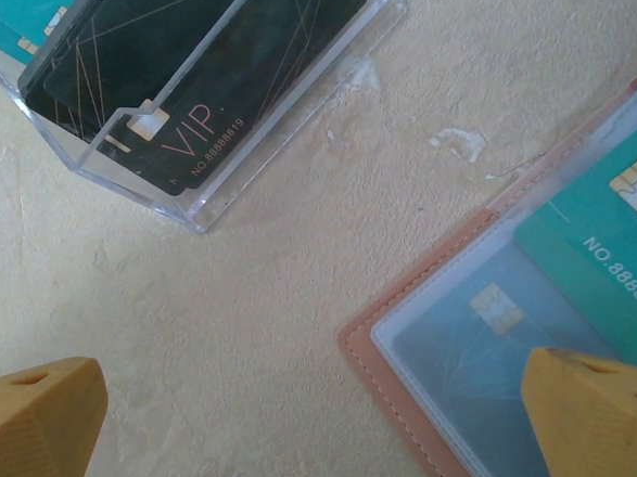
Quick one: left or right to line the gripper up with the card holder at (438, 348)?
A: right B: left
A
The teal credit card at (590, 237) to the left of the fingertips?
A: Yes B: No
B
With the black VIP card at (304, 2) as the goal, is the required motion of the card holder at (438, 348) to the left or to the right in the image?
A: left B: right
A
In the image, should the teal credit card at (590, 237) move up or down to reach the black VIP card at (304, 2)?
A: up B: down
A
